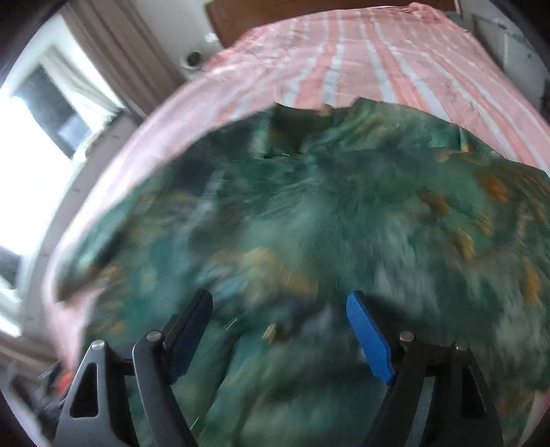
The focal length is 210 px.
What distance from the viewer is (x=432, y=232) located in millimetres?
109

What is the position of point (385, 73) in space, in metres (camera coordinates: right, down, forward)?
(0.247, -0.373, 0.329)

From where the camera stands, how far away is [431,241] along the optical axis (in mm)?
107

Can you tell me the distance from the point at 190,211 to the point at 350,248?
7.30 inches

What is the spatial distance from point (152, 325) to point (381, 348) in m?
0.204

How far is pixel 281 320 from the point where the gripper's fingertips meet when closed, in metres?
0.024

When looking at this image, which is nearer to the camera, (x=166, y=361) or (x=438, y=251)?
(x=166, y=361)

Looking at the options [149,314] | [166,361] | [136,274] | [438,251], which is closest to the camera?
[166,361]

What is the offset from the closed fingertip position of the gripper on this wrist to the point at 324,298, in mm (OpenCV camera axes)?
(30, 4, 5)

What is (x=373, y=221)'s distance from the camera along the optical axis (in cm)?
13.5

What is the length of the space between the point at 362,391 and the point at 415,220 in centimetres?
11.4

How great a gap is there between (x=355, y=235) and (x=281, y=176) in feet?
0.301

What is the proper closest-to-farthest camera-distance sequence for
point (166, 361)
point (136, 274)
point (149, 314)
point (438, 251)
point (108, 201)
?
point (166, 361) → point (438, 251) → point (149, 314) → point (136, 274) → point (108, 201)

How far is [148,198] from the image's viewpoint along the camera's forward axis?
0.269m

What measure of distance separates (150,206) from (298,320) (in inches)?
9.78

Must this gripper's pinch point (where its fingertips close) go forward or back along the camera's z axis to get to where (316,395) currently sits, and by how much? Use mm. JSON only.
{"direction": "back", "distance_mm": 27}

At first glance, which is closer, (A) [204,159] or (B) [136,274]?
(B) [136,274]

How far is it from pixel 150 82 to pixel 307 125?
6.931ft

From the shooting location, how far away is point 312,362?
115mm

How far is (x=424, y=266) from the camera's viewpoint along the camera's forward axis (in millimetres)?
104

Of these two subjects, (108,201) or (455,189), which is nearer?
(455,189)

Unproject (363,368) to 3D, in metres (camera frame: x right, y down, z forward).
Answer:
(0.051, 0.079, 0.102)

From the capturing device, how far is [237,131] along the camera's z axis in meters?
0.275

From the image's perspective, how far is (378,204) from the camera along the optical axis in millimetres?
139

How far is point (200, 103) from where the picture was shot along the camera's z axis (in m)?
0.527

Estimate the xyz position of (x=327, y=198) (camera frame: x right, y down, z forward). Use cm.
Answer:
(3.8, -2.9, 15.7)

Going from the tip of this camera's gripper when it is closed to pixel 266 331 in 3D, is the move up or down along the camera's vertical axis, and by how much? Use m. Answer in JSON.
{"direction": "down", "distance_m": 0.031}
